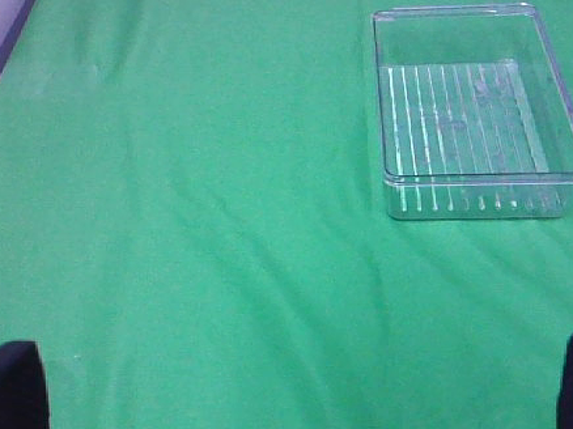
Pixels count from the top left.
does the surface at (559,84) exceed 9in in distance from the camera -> yes
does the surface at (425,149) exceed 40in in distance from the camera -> no
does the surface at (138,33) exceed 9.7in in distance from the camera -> yes
